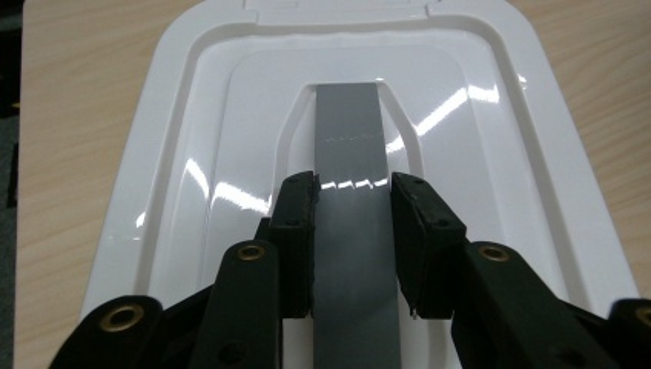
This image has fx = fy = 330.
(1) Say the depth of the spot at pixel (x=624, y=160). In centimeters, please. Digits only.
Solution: 19.6
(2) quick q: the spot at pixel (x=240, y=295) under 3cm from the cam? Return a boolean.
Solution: false
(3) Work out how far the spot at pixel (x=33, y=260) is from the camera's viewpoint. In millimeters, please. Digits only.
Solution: 171
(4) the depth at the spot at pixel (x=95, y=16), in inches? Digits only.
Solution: 10.1
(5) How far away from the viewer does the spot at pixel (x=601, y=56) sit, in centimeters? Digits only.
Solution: 23.4
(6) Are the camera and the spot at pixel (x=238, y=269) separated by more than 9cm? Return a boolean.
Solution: false
